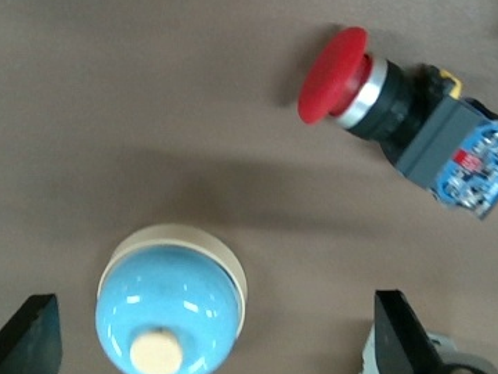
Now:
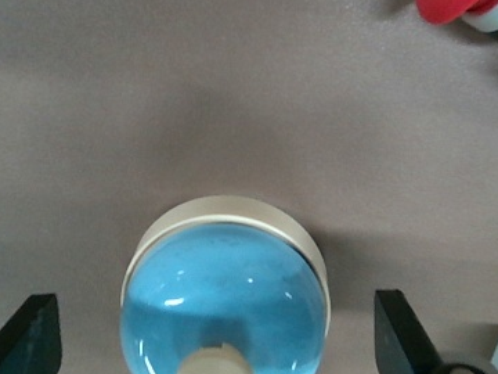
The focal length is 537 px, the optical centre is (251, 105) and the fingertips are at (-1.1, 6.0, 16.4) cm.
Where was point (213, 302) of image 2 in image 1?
[160, 301]
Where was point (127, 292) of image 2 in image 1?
[102, 290]
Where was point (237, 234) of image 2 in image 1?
[180, 255]
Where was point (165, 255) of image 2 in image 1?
[128, 267]
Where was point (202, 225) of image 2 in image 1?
[157, 246]
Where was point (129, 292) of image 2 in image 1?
[103, 290]
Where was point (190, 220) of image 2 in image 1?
[149, 242]
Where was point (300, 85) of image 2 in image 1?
[227, 150]
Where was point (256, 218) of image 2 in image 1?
[196, 243]
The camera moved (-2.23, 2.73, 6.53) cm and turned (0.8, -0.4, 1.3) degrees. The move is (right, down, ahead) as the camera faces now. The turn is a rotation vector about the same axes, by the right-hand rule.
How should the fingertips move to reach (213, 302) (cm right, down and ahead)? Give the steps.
Same point in image 1: (160, 301)
Lens distortion: small
With the camera's turn undone = (160, 301) rotated by (-0.8, 0.4, -1.3) degrees = (168, 311)
Parallax in x = 168 - 213 = -45 px
Pixels from centre = 168 - 251 = -83 px
Depth = (focal length × move right - pixels from centre × move ahead) / parallax = (537 × (-2.23) - (-83) × 6.53) / (-45) = (-1197.51 - (-541.99)) / (-45) = -655.52 / (-45) = 14.6 cm
Right of the camera = (x - centre x) × depth / focal length = (213 - 251) × 14.6 / 537 = -1.0 cm
Down from the camera = (y - centre y) × depth / focal length = (302 - 105) × 14.6 / 537 = 5.4 cm
From the fingertips = (right, down, depth) - fingertips = (-1.0, 5.4, 14.6) - (-1.1, 6.0, 16.4) = (0.1, -0.6, -1.8) cm
Would closing now pinch that exact spot? yes
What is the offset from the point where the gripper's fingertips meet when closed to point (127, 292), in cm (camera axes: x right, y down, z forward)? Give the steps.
Same point in image 1: (102, 290)
Lens distortion: small, but the parallax is too slight for a reliable depth
Depth ≈ 14.8 cm
Right of the camera = (x - centre x) × depth / focal length = (127 - 251) × 14.8 / 537 = -3.4 cm
Down from the camera = (y - centre y) × depth / focal length = (292 - 105) × 14.8 / 537 = 5.2 cm
From the fingertips = (right, down, depth) - fingertips = (-3.4, 5.2, 14.8) - (-1.1, 6.0, 16.4) = (-2.3, -0.8, -1.6) cm
Would closing now pinch that exact spot? maybe
